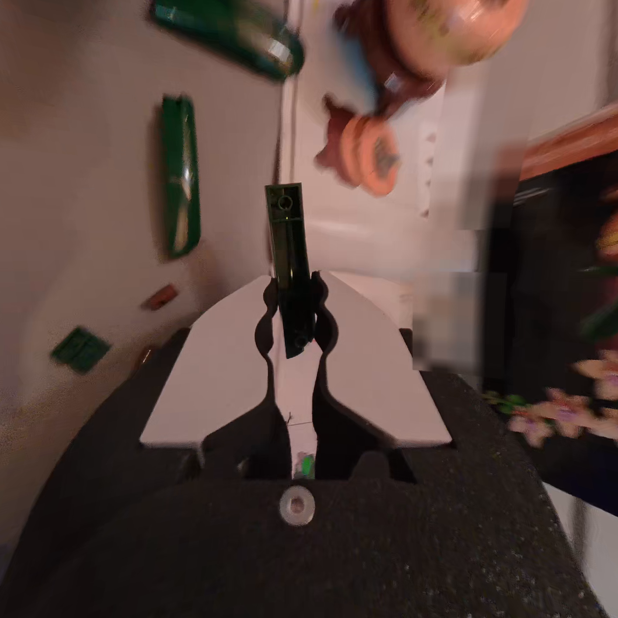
- Say how far point (209, 196) is from point (80, 569).
A) 6.2 in
B) 11.8 in
- A
- Say how far the green plate seen at (79, 349) is from the dark orchid box seen at (558, 291).
A) 23.8 in
B) 12.1 in
- B
- Say how far point (291, 151) is from the booklet seen at (347, 234).
A) 0.6 in
B) 1.3 in
C) 2.5 in
- C
- Say how far point (299, 148) is from point (552, 322).
A) 4.5 in
B) 2.3 in
C) 17.3 in
D) 8.8 in
- D
- Say how far point (44, 100) is from point (156, 116).
A) 4.0 in
B) 0.8 in
C) 0.4 in
D) 1.8 in
- D
- I'd like the distance from the camera to the green plate seen at (79, 349).
A) 5.3 in
B) 10.9 in
C) 2.6 in
D) 1.3 in
- A
- What's the depth to the booklet seen at (347, 234)?
A) 15.4 in
B) 8.0 in
- B
